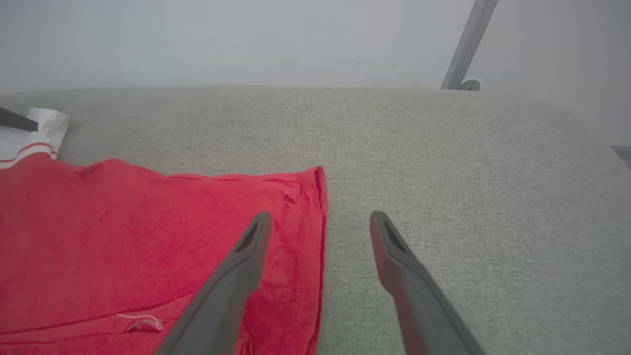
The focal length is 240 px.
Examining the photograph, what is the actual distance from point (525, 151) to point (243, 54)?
1.531ft

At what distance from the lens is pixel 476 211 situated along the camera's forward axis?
8.06 inches

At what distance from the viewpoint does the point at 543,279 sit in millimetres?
171

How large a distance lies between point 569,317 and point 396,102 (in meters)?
0.250

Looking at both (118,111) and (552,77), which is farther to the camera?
(552,77)

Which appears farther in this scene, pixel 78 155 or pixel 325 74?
pixel 325 74

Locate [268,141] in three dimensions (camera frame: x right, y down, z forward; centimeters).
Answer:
(-5.0, -3.6, 25.7)

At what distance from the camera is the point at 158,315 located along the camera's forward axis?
15.3cm

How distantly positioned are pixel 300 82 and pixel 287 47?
0.238 feet

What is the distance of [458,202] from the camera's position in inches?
8.26

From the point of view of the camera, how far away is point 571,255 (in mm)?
182

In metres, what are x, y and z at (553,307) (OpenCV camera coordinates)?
(0.164, 0.091, 0.161)

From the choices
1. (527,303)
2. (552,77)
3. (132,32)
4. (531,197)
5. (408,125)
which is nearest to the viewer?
(527,303)

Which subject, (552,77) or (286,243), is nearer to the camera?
(286,243)

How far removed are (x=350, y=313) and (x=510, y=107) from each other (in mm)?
325

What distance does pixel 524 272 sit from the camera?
0.572ft

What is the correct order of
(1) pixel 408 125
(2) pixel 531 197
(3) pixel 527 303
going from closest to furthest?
(3) pixel 527 303 → (2) pixel 531 197 → (1) pixel 408 125

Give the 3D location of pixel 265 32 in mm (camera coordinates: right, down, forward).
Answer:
(-90, -256, 432)

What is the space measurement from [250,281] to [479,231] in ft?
0.623

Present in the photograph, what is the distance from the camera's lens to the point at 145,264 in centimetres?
17.6

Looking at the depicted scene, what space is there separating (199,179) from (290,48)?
340 millimetres

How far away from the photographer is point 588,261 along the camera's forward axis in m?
0.179

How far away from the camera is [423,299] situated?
6.6 cm
